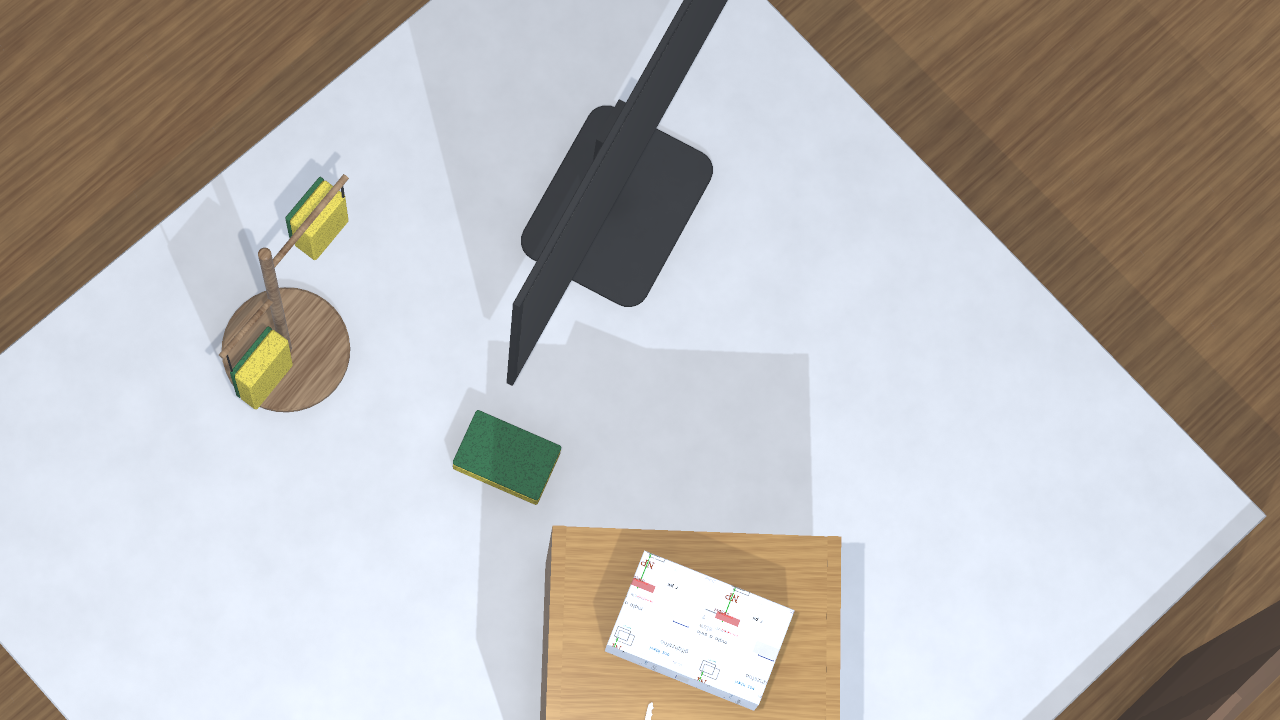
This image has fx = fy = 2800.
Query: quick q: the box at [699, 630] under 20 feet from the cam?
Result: yes
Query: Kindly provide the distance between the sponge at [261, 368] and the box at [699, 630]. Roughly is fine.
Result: Best guess: 2 feet.
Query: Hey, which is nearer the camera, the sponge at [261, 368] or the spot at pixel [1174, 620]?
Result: It's the sponge at [261, 368].
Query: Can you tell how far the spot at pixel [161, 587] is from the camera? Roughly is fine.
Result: About 11 feet.
